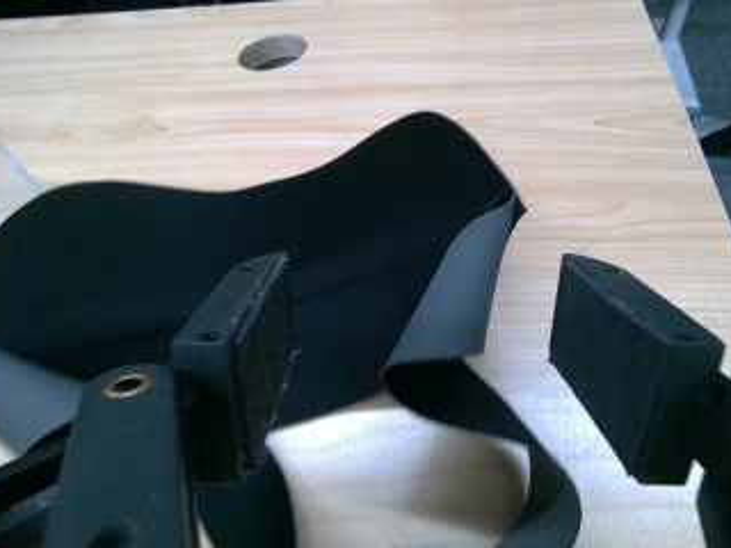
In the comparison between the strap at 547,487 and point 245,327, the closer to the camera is point 245,327.
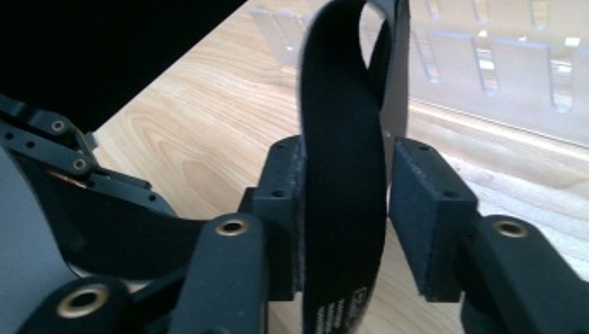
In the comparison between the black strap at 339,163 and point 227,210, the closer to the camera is the black strap at 339,163.
